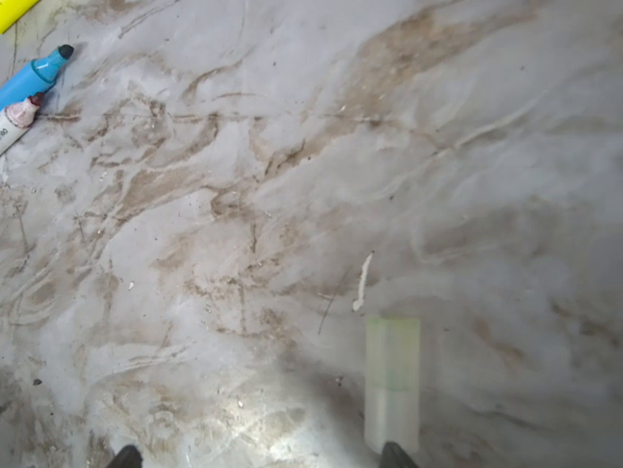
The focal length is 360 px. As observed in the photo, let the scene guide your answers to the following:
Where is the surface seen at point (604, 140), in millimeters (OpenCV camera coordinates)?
(75, -22, 106)

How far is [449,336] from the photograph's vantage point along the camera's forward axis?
0.112 metres

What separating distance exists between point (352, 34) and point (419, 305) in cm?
9.2

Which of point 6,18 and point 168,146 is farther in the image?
point 6,18

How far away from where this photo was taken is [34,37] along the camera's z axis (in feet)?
0.704

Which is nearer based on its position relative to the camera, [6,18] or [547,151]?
[547,151]

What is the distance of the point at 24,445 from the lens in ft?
0.578

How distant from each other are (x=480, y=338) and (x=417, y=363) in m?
0.019

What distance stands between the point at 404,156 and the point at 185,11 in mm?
124

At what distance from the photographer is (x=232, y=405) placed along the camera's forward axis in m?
0.133

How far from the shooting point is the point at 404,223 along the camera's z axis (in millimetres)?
120

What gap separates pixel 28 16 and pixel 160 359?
234 millimetres

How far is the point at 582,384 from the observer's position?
10.0cm

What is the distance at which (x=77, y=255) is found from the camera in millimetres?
177

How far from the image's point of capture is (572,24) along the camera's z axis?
0.113 meters

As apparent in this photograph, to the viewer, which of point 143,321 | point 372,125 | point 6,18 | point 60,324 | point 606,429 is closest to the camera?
point 606,429

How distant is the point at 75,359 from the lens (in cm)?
16.8

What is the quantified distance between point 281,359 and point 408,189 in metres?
0.071

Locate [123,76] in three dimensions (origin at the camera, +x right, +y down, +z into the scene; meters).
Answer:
(-0.099, -0.077, 0.178)

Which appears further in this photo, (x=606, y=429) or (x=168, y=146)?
(x=168, y=146)

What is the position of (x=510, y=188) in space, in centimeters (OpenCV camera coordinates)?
(5.6, -1.2, 11.2)

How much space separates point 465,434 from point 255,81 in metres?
0.138

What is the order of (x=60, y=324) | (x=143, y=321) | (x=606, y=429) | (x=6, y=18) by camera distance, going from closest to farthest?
(x=606, y=429), (x=143, y=321), (x=60, y=324), (x=6, y=18)
